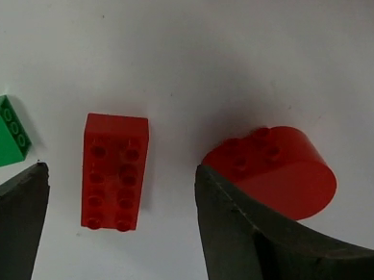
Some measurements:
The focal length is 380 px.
> Grasp planning: width of the red brick at pixel 114,171? Roughly is fine.
I'd say 31 mm.
